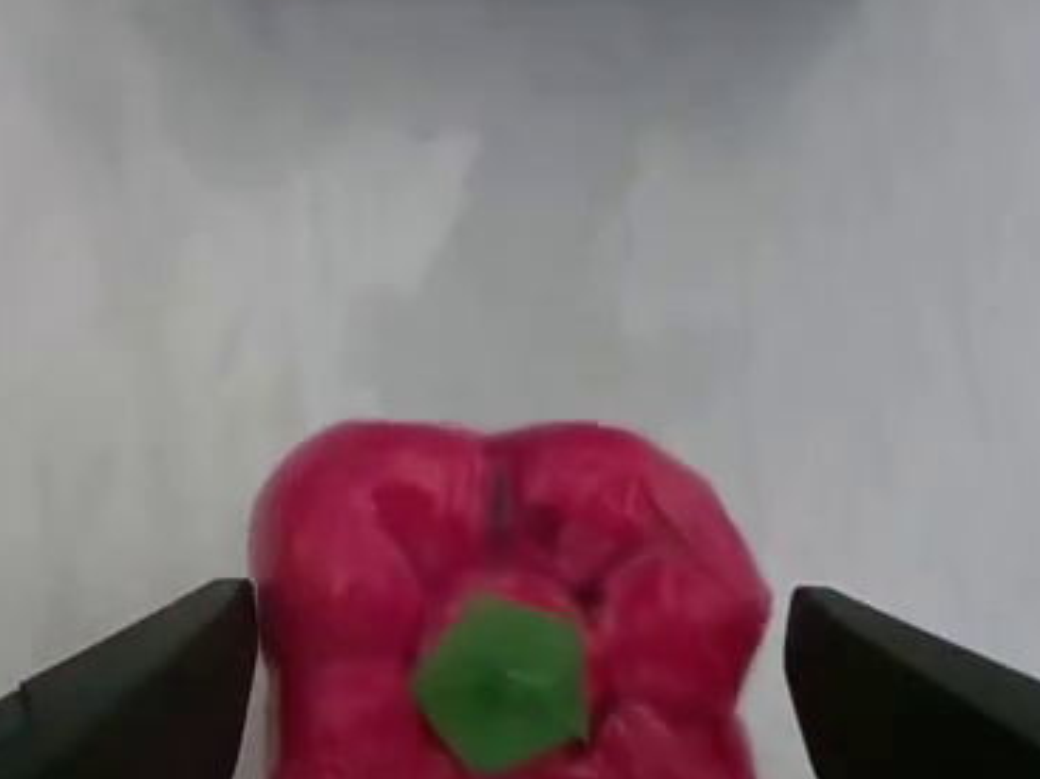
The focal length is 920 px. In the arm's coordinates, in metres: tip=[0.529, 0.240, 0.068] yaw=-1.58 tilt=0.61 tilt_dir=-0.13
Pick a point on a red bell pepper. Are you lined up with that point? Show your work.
Red bell pepper: at (514, 681)
Spot straight below the gripper: (533, 613)
Offset right in the image ≈ -0.005 m
Offset up in the image ≈ -0.008 m
Image right, in the arm's axes = (cos(yaw), sin(yaw)) = (cos(-1.58), sin(-1.58)) = (-0.009, -1.000)
Image up, in the arm's axes = (-sin(yaw), cos(yaw)) = (1.000, -0.009)
Move = offset right × image right + offset up × image up = -0.005 × (-0.009, -1.000) + (-0.008) × (1.000, -0.009) = (-0.008, 0.005) m
New position = tip + move = (0.529, 0.240) + (-0.008, 0.005) = (0.521, 0.245) m
Distance to move = √((-0.008)² + 0.005²) = 0.009 m
Lined up (within 0.02 m)? 0.009 < 0.02, so yes
